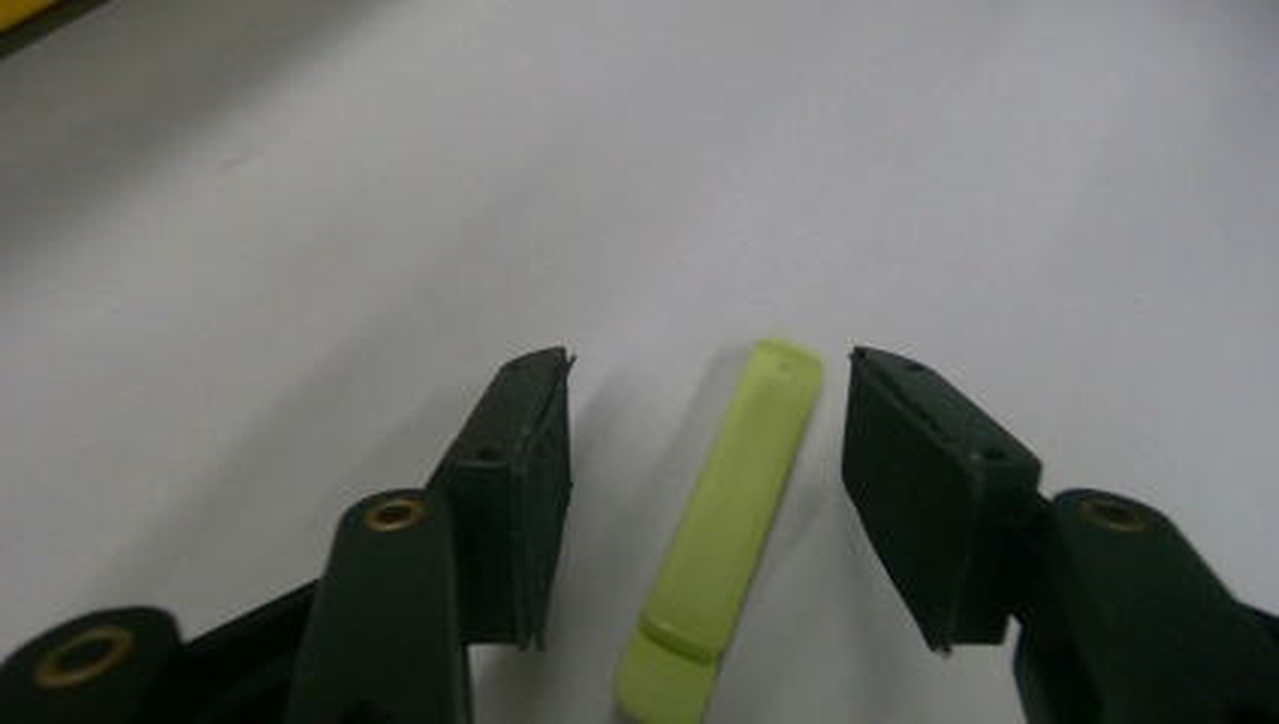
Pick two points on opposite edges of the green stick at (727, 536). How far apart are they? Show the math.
True size ≈ 1.3 cm
Opposite edges: (681, 520), (760, 548)
Apparent size = sqrt((760 - 681)^2 + (548 - 520)^2) = 84 px
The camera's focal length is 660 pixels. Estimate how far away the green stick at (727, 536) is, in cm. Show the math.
Depth = focal length * true size / apparent size = 660 * 1.3 / 84 = 10.2 cm
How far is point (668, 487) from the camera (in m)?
0.114
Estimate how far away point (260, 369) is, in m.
0.121
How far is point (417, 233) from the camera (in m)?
0.136
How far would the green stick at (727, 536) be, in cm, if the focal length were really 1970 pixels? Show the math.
Depth = focal length * true size / apparent size = 1970 * 1.3 / 84 = 30.5 cm
